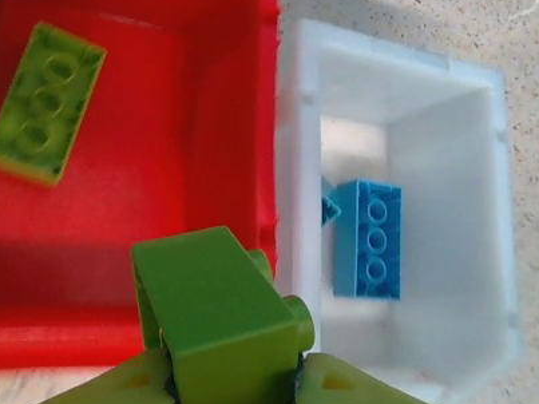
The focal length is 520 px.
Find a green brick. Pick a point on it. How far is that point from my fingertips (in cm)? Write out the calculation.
Where the fingertips would meet: pixel (237, 385), depth ≈ 9.3 cm
Green brick: pixel (32, 138), depth ≈ 21.9 cm
Forward = object depth − fingertip depth = 21.9 − 9.3 = 12.6 cm
Right of the fingertips ≈ -8.4 cm
Down from the fingertips ≈ -5.8 cm
Distance = √(forward² + right² + down²) = √(12.6² + (-8.4)² + (-5.8)²) = 16.2 cm
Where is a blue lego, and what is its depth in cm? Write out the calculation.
Pixel: (368, 245)
Edges: (367, 181), (367, 296)
Size in pixels = 296 − 181 = 115 px
Real size ≈ 6.2 cm
Depth = focal length × real size ÷ size in pixels = 520 × 6.2 ÷ 115 = 28.0 cm
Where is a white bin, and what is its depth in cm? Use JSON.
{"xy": [373, 109], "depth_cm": 29.0}
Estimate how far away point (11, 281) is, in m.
0.23
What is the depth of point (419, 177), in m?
0.29
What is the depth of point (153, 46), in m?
0.27
